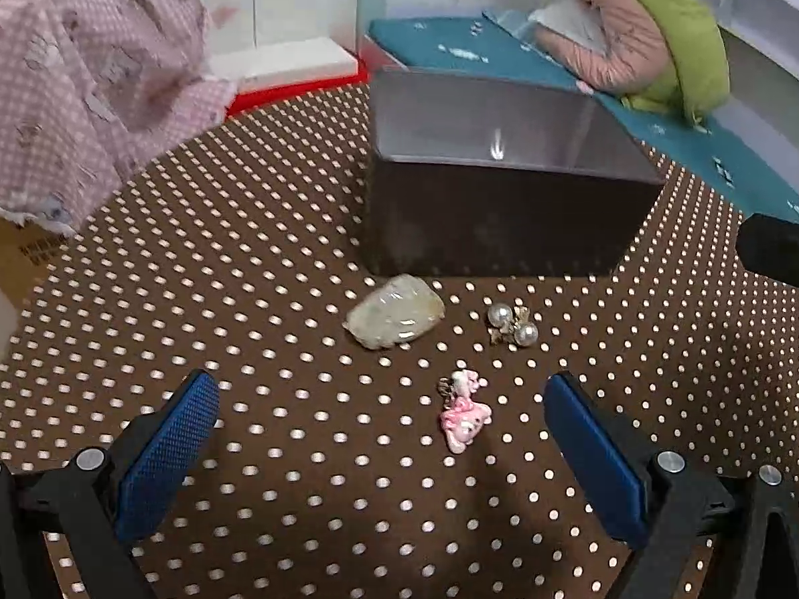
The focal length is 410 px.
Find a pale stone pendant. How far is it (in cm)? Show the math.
Position in the image: (396, 311)
Edge pixels: (376, 288), (411, 340)
Apparent span = √((411 − 376)² + (340 − 288)²) = 63 px
Physical span ≈ 2.8 cm
Depth = focal length × physical span ÷ apparent span = 410 × 2.8 ÷ 63 = 18.2 cm
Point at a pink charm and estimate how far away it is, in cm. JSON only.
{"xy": [465, 411], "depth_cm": 15.0}
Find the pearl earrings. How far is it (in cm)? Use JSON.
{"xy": [513, 324], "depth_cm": 18.1}
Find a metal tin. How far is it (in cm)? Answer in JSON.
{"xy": [505, 203], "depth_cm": 16.8}
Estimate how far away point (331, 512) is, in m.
0.125
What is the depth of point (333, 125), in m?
0.295
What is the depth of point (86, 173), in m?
0.562
